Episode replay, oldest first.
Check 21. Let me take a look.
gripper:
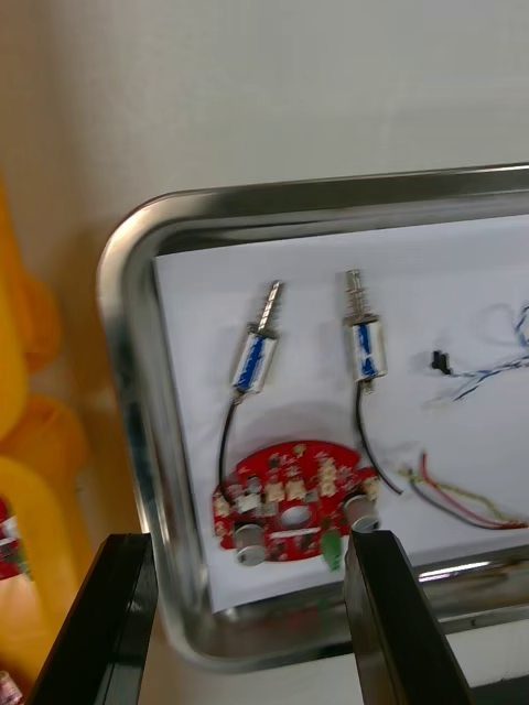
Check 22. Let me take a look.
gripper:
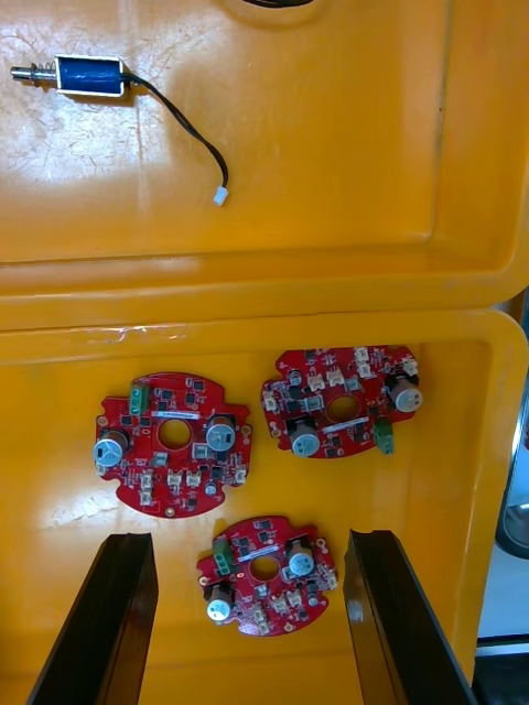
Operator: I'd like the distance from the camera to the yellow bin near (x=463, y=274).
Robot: 17.6 cm.
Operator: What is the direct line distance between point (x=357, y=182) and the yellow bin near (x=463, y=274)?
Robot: 8.1 cm.
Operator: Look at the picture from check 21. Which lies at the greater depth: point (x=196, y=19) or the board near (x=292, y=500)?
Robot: The board near (x=292, y=500).
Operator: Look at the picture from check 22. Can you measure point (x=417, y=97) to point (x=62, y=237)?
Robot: 19.5 cm.
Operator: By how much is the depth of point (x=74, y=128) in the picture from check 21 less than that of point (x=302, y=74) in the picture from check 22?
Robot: 2.9 cm.
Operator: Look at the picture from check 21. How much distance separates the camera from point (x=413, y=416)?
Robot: 23.9 cm.
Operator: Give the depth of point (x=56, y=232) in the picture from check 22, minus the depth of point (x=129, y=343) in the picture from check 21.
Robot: 4.8 cm.
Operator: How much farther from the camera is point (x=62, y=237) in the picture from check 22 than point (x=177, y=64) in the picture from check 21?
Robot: 4.9 cm.
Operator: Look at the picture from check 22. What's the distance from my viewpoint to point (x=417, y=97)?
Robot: 21.4 cm.
